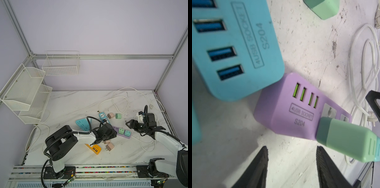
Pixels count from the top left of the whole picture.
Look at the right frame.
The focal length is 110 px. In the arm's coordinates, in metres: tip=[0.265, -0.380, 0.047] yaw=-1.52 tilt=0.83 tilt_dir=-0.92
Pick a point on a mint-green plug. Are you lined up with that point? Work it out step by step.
Mint-green plug: at (346, 139)
Going straight down, the gripper lands at: (274, 141)
Error right in the picture: about 0.033 m
Error up in the picture: about 0.012 m
Picture right, in the arm's axes = (cos(yaw), sin(yaw)) = (cos(-1.52), sin(-1.52)) = (0.051, -0.999)
Picture up, in the arm's axes = (-sin(yaw), cos(yaw)) = (0.999, 0.051)
Move = error right * picture right + error up * picture up = 0.033 * (0.051, -0.999) + 0.012 * (0.999, 0.051) = (0.014, -0.032) m
Goal = tip + move = (0.265, -0.380) + (0.014, -0.032) = (0.279, -0.412) m
Length of the move = sqrt(0.014^2 + (-0.032)^2) = 0.035 m
Lined up (within 0.02 m)? 0.035 >= 0.02, so no
